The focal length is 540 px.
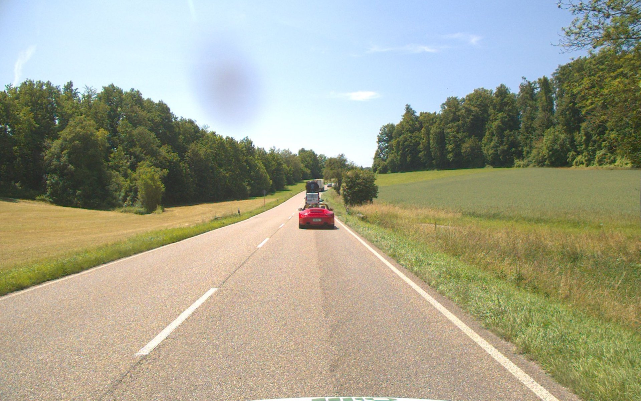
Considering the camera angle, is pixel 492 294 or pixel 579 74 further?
pixel 579 74

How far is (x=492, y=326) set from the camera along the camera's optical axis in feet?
21.4

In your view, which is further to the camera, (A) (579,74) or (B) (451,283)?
(A) (579,74)

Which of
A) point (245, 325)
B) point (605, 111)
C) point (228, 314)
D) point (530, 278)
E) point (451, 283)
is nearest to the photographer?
point (245, 325)

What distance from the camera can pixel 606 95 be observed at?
2407cm

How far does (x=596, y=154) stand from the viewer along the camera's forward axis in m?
22.4

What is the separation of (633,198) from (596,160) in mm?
39347

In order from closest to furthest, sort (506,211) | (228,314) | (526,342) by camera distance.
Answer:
(526,342), (228,314), (506,211)

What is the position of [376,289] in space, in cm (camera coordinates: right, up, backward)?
(88, -153, -933)

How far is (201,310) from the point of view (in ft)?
25.0

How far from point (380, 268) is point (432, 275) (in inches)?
75.9

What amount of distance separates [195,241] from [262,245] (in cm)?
442

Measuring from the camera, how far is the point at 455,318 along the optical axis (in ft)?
23.4

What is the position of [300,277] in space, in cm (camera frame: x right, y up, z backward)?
(-50, -154, -1079)

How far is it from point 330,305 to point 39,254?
17.5 metres

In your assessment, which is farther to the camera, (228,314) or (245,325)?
(228,314)

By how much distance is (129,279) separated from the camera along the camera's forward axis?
36.4 feet

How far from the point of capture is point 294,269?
12.2 metres

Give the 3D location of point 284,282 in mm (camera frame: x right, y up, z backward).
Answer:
(-776, -1535, -10211)

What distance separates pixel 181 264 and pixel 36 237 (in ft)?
64.5

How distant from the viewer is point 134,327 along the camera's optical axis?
671 cm

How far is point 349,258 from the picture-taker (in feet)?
47.1

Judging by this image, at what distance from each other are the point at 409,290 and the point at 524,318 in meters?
3.12
